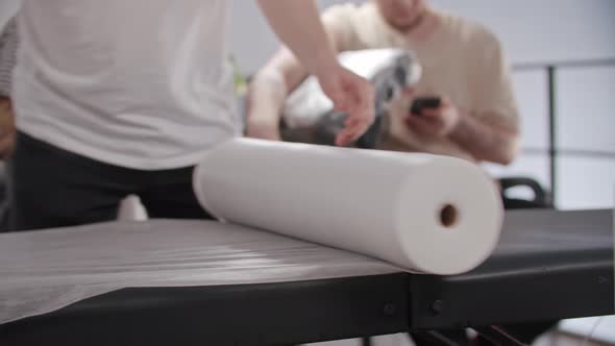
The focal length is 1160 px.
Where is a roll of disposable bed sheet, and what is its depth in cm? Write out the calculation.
Pixel: (357, 201)
Endpoints: (194, 174), (500, 226)
Span in the image = sqrt((500 - 194)^2 + (226 - 174)^2) = 310 px
Real span ≈ 46.9 cm
Distance from the camera = focal length * real span / span in the image = 1160 * 46.9 / 310 = 175.5 cm
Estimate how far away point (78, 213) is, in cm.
231.1
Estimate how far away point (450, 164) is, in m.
1.669
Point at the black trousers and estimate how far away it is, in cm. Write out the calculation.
Pixel: (89, 189)
Endpoints: (9, 182), (195, 197)
Span in the image = sqrt((195 - 9)^2 + (197 - 182)^2) = 187 px
Real span ≈ 37.2 cm
Distance from the camera = focal length * real span / span in the image = 1160 * 37.2 / 187 = 230.8 cm
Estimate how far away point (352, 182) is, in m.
1.776
